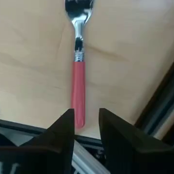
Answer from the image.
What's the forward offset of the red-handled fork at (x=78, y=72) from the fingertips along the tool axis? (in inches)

3.2 in along the approach axis.

